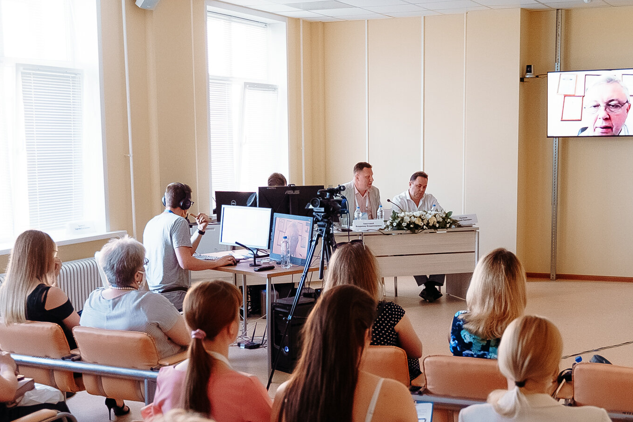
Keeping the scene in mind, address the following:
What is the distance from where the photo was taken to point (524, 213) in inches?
410

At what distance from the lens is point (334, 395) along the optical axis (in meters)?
2.42

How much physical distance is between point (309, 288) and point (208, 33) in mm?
3446

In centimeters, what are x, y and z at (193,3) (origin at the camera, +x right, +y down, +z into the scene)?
(-120, -202, 873)

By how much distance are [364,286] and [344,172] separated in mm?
7377

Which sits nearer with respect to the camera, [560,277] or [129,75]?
[129,75]

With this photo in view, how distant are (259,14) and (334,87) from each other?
152 cm

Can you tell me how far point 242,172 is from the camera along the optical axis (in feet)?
32.2

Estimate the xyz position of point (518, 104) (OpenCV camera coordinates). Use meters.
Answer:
(2.30, -1.20, 9.93)

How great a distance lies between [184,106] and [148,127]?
49 cm

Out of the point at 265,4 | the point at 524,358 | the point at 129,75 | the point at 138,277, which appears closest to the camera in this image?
the point at 524,358

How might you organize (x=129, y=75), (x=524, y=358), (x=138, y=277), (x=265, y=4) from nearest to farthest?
(x=524, y=358) → (x=138, y=277) → (x=129, y=75) → (x=265, y=4)

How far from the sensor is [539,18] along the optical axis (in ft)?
33.7

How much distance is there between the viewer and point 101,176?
25.2 feet

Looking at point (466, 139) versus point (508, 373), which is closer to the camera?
point (508, 373)

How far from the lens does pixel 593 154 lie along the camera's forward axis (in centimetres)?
1011

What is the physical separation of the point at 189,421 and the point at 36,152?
6.03 meters

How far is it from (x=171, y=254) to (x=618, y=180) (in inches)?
234

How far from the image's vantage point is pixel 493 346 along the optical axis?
361 cm

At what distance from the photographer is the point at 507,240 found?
999cm

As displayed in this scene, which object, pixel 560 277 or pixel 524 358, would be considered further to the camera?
pixel 560 277

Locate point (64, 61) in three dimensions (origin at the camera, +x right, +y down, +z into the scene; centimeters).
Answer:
(-212, -125, 748)

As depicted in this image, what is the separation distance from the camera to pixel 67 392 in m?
5.11
